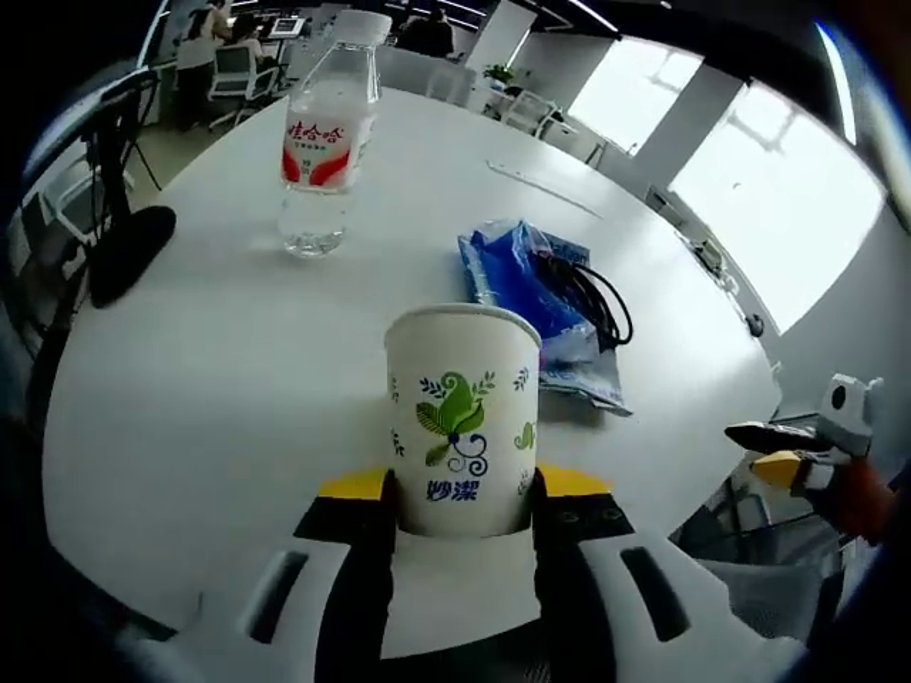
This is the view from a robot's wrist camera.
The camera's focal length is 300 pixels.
<question>I'm wondering whether the paper cup is less wide than 2 centimeters.
A: No
B: Yes</question>
<answer>A</answer>
